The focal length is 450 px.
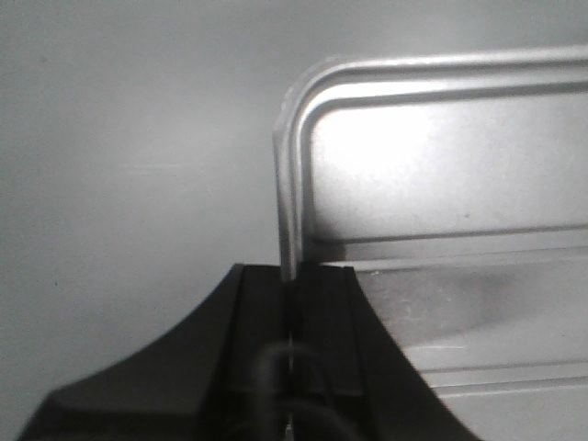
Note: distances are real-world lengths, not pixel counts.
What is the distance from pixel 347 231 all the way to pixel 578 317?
3.73 inches

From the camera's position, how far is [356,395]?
0.240ft

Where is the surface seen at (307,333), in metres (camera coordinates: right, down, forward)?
(0.005, 0.026, 0.090)

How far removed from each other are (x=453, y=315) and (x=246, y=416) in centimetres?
10.8

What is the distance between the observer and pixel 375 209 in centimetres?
14.3

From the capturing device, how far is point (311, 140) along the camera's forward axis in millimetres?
138

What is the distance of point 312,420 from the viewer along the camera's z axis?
0.077 meters

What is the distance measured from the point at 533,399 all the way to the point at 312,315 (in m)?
0.130

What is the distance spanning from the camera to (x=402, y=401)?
69 millimetres

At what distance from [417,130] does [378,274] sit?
0.052 metres

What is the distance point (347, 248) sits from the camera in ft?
0.472

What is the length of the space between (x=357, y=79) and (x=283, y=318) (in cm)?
7.2

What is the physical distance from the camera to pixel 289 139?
0.136 metres

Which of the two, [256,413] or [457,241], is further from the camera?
[457,241]

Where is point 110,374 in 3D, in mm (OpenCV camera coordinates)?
(-26, 26, 68)

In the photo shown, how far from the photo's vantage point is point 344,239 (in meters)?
0.142

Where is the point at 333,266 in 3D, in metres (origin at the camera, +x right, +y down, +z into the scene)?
(0.013, 0.018, 0.119)

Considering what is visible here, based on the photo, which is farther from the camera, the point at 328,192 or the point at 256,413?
the point at 328,192

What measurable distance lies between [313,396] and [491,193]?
9.4cm

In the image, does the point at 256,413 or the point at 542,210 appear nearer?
the point at 256,413

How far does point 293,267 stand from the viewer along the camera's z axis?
0.385ft
